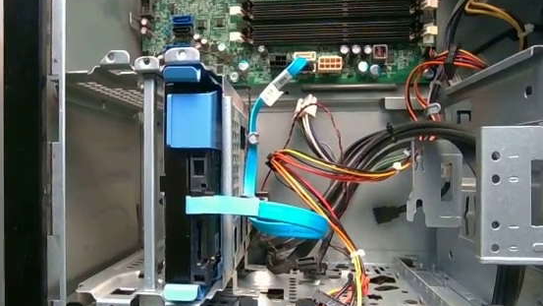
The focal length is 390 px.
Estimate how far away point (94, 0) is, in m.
0.27
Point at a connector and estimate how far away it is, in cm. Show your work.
Position in the image: (329, 64)
Opposite edges: (317, 63), (343, 63)
Apparent span = 343 - 317 = 26 px
Physical span ≈ 2.0 cm
Depth = focal length × physical span / apparent span = 390 × 2.0 / 26 = 30.0 cm
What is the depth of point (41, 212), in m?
0.18
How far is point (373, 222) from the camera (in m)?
0.33
